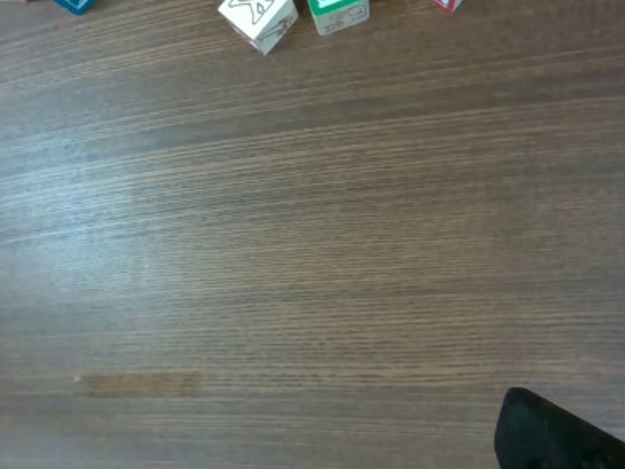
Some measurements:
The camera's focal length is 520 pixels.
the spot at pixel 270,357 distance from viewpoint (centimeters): 31.2
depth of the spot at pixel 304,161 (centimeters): 30.5
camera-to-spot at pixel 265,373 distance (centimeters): 31.3
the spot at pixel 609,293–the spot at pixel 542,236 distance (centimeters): 4.3
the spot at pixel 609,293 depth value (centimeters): 28.9
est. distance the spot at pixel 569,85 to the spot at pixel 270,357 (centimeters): 22.0
